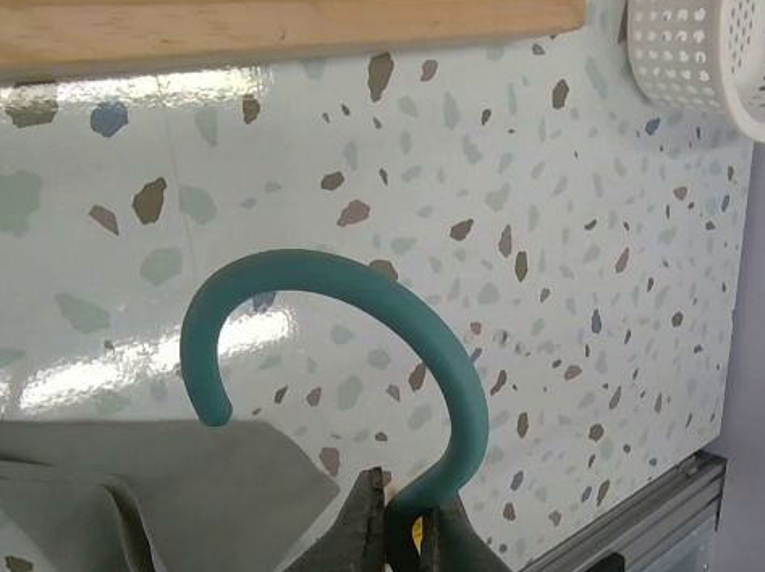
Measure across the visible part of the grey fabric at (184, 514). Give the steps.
Actual size ≈ 15.2 cm
Endpoints: (5, 513), (317, 515)
Apparent size = √((317 - 5)² + (515 - 513)²) = 312 px
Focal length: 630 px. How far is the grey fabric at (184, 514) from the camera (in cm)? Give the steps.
Depth = focal length × actual size / apparent size = 630 × 15.2 / 312 = 30.7 cm
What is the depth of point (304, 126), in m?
0.303
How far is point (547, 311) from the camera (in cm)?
45.6
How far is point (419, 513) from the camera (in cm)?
11.6
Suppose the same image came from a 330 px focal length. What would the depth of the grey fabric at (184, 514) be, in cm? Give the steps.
Depth = focal length × actual size / apparent size = 330 × 15.2 / 312 = 16.1 cm
